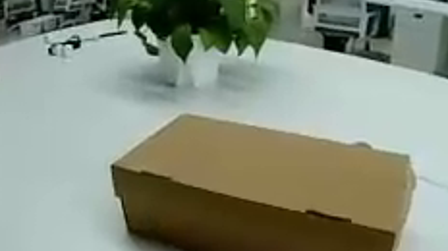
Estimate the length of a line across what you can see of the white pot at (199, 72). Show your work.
Physical span ≈ 13.9 cm
Opposite edges: (159, 61), (219, 61)
Span in the image = 219 − 159 = 60 px
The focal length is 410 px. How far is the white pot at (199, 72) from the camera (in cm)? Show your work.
Distance = focal length × physical span ÷ span in the image = 410 × 13.9 ÷ 60 = 95.0 cm
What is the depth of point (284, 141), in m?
0.475
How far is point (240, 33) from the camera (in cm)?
84.5
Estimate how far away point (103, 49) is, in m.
1.288
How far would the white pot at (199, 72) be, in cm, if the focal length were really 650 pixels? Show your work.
Distance = focal length × physical span ÷ span in the image = 650 × 13.9 ÷ 60 = 150.6 cm
